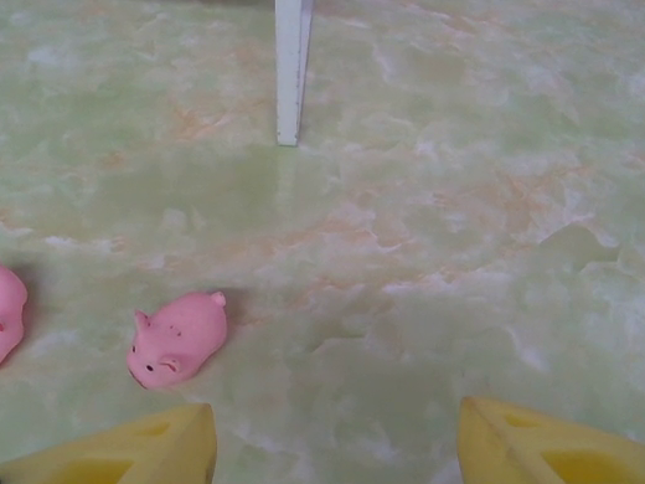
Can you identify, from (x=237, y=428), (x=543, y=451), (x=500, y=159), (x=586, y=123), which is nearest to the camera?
(x=543, y=451)

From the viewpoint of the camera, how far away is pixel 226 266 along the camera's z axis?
0.252 meters

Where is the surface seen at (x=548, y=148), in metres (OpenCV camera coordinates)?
(0.149, -0.061, 0.313)

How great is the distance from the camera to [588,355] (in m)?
0.242

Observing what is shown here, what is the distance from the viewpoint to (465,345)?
0.788 feet

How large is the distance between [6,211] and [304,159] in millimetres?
165

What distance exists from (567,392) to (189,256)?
0.658 ft

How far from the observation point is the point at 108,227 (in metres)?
0.258

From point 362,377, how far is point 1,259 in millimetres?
190

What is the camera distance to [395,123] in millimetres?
313

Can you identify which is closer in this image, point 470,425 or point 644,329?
point 470,425

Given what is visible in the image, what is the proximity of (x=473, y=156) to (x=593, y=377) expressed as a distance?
144 mm

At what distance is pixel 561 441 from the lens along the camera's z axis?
0.234 feet

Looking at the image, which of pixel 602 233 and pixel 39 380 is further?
pixel 602 233

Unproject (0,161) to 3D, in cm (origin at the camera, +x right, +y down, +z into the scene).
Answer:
(-18.3, -4.6, 27.4)

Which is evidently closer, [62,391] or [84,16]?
[62,391]

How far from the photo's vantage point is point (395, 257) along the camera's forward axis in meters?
0.262

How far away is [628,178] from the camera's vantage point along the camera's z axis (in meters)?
0.305

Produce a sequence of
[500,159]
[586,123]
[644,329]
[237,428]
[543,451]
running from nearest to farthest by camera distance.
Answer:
[543,451] < [237,428] < [644,329] < [500,159] < [586,123]

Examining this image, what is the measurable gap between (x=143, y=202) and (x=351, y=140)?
0.425ft

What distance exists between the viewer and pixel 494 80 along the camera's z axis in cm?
34.3

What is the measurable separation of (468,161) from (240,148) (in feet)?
0.465

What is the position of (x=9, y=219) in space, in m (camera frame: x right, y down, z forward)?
(-0.166, -0.012, 0.256)
